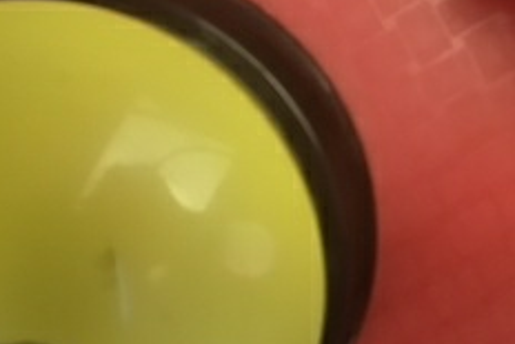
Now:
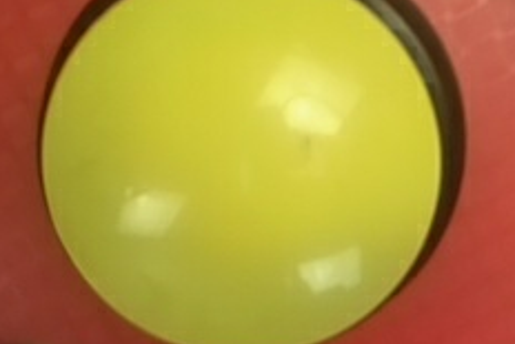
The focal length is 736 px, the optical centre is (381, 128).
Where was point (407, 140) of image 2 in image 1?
[272, 239]
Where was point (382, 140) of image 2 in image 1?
[235, 243]
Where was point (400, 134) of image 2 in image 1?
[261, 231]
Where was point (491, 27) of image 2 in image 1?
[405, 59]
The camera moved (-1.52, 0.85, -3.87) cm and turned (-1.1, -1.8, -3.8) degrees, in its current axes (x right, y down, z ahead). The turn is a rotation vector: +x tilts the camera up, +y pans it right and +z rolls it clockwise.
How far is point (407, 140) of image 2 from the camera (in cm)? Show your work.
Same point in image 1: (272, 239)
Lens distortion: small
Without the rotation = (272, 239) rotated by (1.1, 1.8, 3.8) degrees = (289, 218)
Shift in x = 289 − 407 = -118 px
Pixels from centre = 289 − 381 = -92 px
Depth = (focal length × move right − pixels from centre × move ahead) ÷ shift = (736 × (-1.52) − (-92) × (-3.87)) ÷ (-118) = (-1118.72 − 356.04) ÷ (-118) = -1474.76 ÷ (-118) = 12.5 cm
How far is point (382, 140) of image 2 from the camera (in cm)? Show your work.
Same point in image 1: (235, 243)
Lens distortion: small
Without the rotation = (235, 243) rotated by (1.1, 1.8, 3.8) degrees = (252, 219)
Shift in x = 252 − 382 = -130 px
Pixels from centre = 252 − 381 = -129 px
Depth = (focal length × move right − pixels from centre × move ahead) ÷ shift = (736 × (-1.52) − (-129) × (-3.87)) ÷ (-130) = (-1118.72 − 499.23) ÷ (-130) = -1617.95 ÷ (-130) = 12.4 cm
